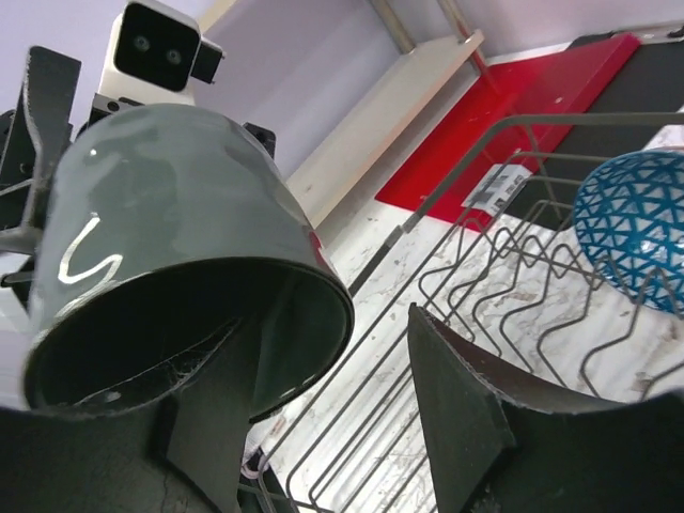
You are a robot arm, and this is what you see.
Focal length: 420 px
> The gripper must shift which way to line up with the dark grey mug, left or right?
left
